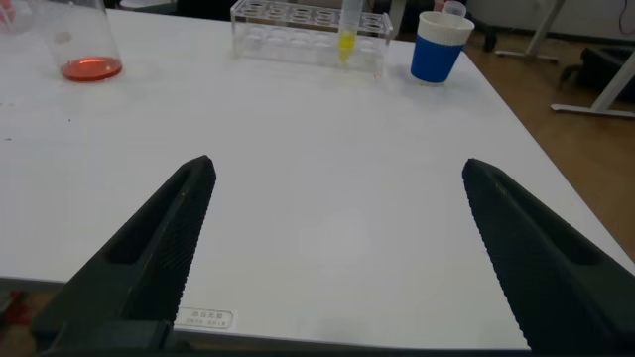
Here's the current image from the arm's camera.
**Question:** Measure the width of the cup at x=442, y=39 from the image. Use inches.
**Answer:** Probably around 2.4 inches.

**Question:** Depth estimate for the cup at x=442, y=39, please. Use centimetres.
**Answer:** It's about 44.5 centimetres away.

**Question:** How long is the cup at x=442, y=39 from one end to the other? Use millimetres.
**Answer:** Roughly 88 millimetres.

